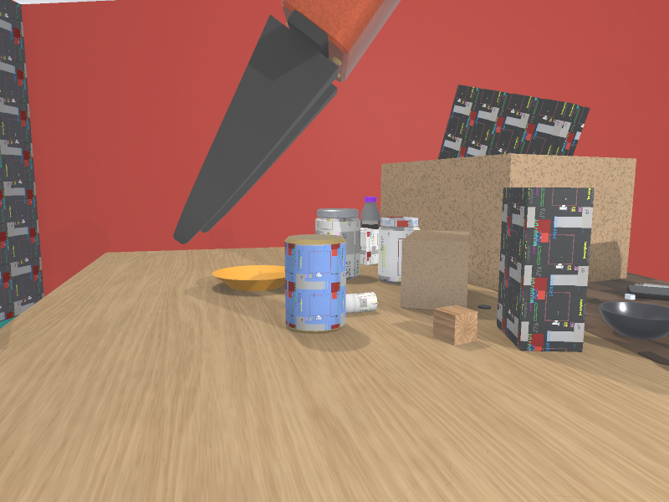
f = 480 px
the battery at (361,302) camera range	0.650 m
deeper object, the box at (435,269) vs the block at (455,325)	The box
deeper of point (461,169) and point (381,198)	Point (381,198)
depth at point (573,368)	0.459 m
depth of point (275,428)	0.344 m
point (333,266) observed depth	0.557 m
